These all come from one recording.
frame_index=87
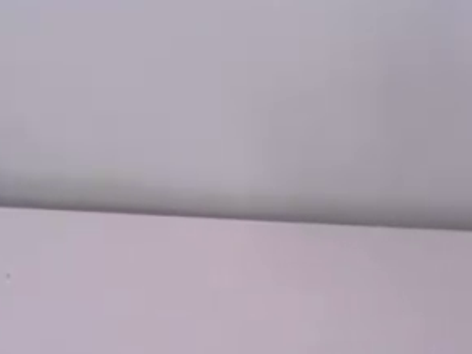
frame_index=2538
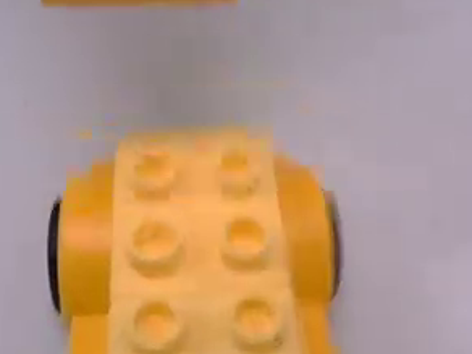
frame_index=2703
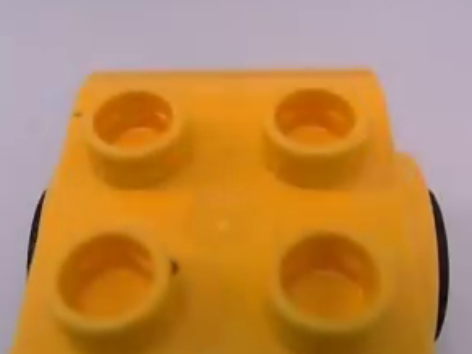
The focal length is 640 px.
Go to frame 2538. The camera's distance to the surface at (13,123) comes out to 187 mm.
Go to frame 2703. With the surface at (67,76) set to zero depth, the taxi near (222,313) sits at -94 mm.
